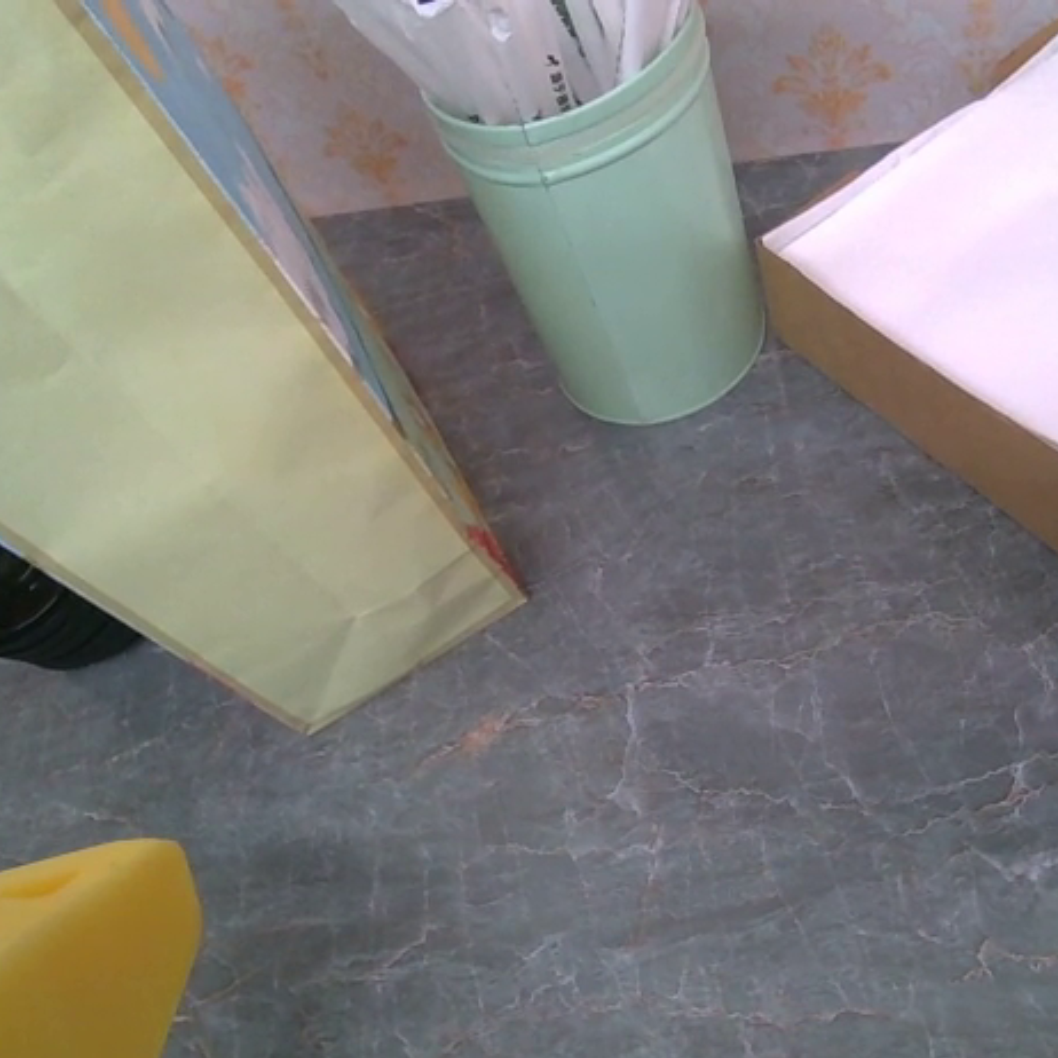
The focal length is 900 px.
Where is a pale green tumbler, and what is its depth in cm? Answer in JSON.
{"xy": [608, 204], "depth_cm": 31.8}
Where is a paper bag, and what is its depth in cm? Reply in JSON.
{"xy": [149, 390], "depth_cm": 23.9}
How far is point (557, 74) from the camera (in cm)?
27.8
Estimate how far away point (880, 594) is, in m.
0.340
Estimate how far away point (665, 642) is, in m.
0.354
